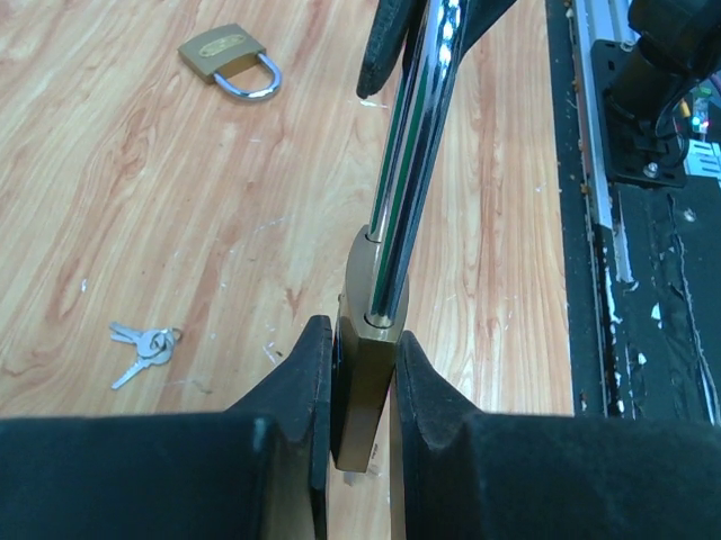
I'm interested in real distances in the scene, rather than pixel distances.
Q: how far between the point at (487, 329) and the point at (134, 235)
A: I'd say 272 mm.
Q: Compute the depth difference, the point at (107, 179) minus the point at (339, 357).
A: By about 281 mm.
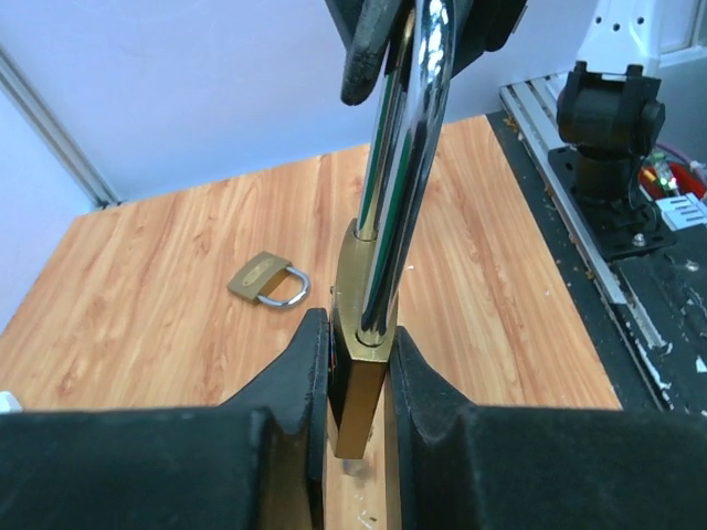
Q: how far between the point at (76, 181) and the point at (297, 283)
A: I'd say 538 mm.
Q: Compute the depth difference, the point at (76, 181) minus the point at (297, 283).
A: By about 289 mm.
